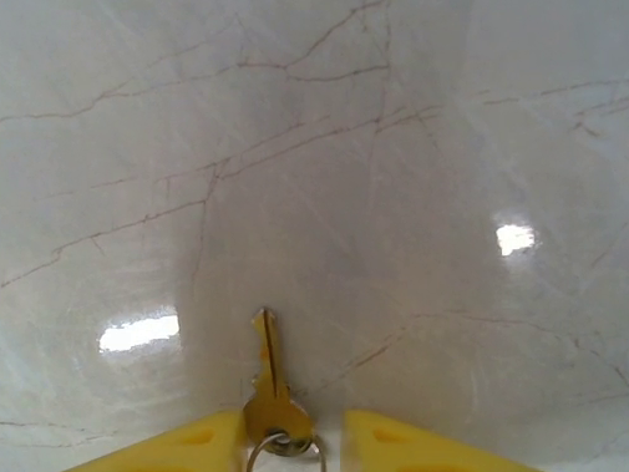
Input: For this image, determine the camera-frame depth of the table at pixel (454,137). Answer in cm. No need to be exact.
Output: 7 cm.
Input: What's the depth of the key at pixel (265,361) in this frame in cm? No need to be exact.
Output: 8 cm.
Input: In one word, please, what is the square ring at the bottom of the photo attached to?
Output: Key (the ring is rounded, not square).
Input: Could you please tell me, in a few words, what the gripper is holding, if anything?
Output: Nothing gripped; its jaws are open.
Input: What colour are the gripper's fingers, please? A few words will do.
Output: Bright yellow.
